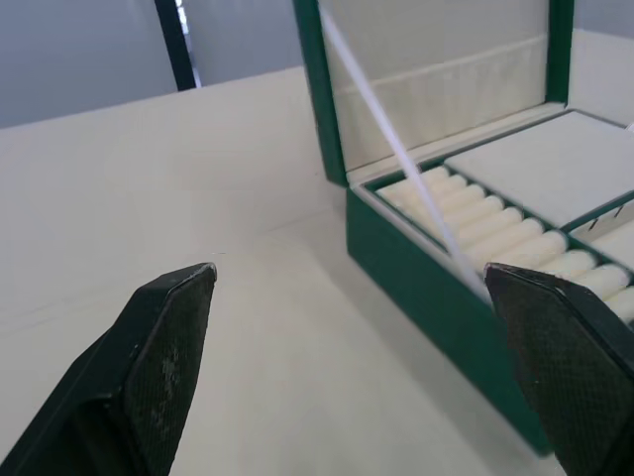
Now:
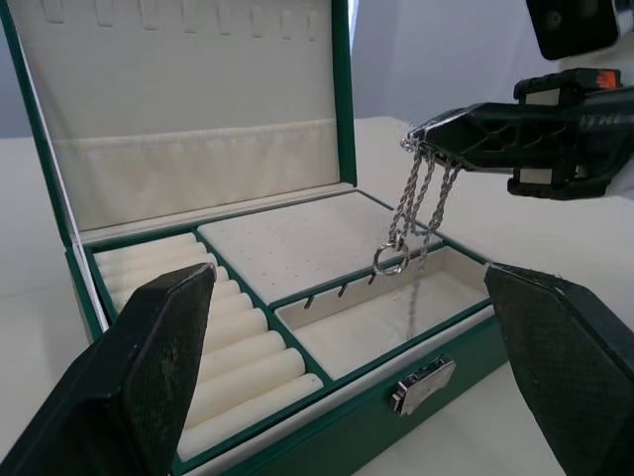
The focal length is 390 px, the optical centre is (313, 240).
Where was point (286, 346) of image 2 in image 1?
[598, 263]
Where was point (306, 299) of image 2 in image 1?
[592, 221]
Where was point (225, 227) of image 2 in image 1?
[471, 158]
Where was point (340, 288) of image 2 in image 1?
[617, 209]
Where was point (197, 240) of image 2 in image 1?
[451, 173]
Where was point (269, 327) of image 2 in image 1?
[570, 247]
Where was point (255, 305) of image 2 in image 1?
[546, 230]
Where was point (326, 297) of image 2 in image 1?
[606, 218]
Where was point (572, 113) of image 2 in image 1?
out of view
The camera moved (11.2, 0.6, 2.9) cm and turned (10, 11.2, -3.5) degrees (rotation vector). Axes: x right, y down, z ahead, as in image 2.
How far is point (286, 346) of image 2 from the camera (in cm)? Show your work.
In image 1: (598, 263)
Lens distortion: too large to triangulate
Estimated depth ≈ 17.4 cm
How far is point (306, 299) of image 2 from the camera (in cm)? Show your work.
In image 1: (592, 221)
Lens distortion: too large to triangulate
Estimated depth ≈ 20.3 cm
